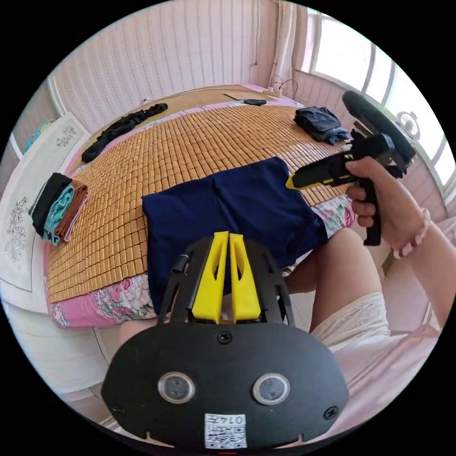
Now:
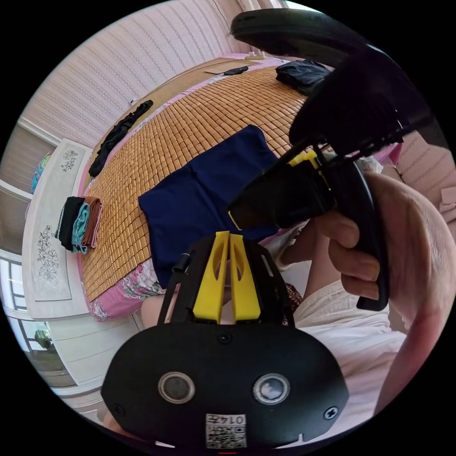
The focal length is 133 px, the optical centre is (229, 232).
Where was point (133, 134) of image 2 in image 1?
[141, 130]
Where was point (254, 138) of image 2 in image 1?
[280, 170]
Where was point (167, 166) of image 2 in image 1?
[181, 172]
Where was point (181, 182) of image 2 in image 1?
[199, 194]
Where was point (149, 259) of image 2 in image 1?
[143, 274]
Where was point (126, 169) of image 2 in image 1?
[127, 164]
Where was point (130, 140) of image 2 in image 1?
[137, 135]
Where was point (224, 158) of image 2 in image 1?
[250, 182]
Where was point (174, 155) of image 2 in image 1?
[189, 163]
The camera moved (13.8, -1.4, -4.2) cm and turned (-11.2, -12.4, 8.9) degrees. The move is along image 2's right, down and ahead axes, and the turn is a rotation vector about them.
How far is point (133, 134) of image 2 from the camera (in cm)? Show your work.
In image 1: (141, 130)
Lens distortion: too large to triangulate
Depth ≈ 71.4 cm
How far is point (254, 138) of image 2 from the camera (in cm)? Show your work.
In image 1: (280, 170)
Lens distortion: too large to triangulate
Depth ≈ 36.9 cm
